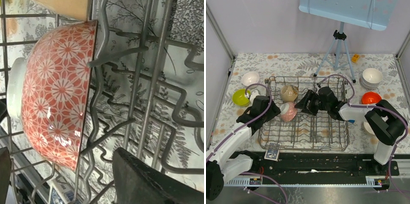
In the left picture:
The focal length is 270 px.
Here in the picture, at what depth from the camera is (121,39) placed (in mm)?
227

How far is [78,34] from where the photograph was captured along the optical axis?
16.7 cm

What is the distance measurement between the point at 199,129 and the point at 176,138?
0.02 metres

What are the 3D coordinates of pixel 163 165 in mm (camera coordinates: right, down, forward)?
(44, 47, 201)

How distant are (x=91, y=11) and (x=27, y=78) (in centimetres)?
5.7

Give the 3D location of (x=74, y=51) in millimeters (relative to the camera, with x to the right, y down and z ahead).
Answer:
(-17, -30, 159)

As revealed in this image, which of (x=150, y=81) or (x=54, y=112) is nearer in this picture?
(x=54, y=112)

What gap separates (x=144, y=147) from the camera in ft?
0.74

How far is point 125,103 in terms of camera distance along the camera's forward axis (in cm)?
23.7

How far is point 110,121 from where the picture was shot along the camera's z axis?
257 millimetres

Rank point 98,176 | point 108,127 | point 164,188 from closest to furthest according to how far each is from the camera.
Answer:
point 164,188 → point 108,127 → point 98,176

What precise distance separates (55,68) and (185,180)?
0.413 ft

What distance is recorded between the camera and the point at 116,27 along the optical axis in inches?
8.93

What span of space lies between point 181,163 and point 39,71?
0.401ft

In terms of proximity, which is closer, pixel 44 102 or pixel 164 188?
pixel 164 188

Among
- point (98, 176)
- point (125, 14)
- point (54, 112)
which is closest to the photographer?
point (54, 112)

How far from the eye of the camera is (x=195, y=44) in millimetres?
178

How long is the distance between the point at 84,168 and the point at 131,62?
0.15 meters

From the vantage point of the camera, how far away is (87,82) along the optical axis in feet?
0.50

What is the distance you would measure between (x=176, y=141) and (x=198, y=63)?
0.193ft

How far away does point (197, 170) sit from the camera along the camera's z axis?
0.19 m

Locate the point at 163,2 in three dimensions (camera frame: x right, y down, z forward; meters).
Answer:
(0.040, -0.066, 0.190)
